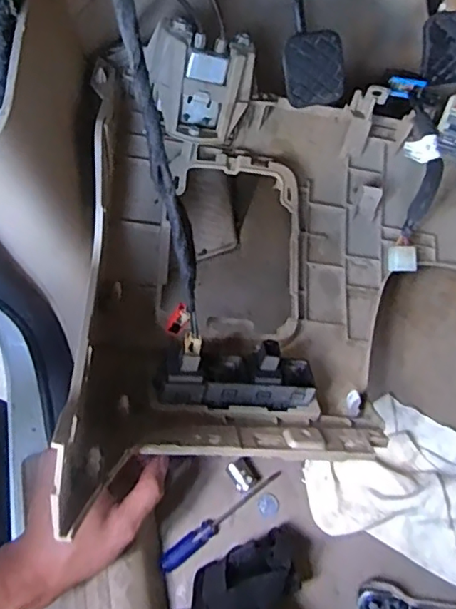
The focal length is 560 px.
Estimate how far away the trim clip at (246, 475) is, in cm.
50.7
